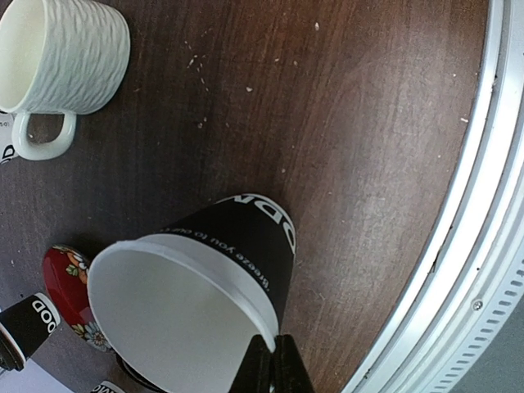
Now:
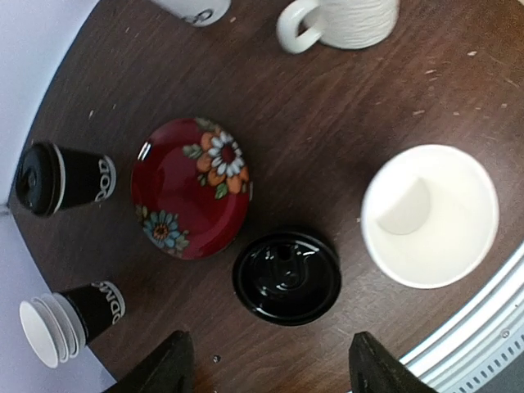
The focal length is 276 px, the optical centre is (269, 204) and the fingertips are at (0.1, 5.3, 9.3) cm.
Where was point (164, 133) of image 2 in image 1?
[48, 266]
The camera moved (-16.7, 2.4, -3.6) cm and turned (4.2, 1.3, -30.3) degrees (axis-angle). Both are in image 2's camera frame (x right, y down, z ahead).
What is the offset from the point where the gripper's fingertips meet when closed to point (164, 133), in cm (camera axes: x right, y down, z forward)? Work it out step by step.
Same point in image 1: (48, 266)
Lens distortion: too large to triangulate
Depth by eye ≈ 28.9 cm
Right of the camera ≈ -11.9 cm
Down from the camera ≈ -8.0 cm
From the fingertips = (right, down, depth) − fingertips = (-11.9, -8.0, 28.9) − (0.1, 5.3, 9.3) = (-12.0, -13.3, 19.6) cm
Would closing now pinch that exact spot? no
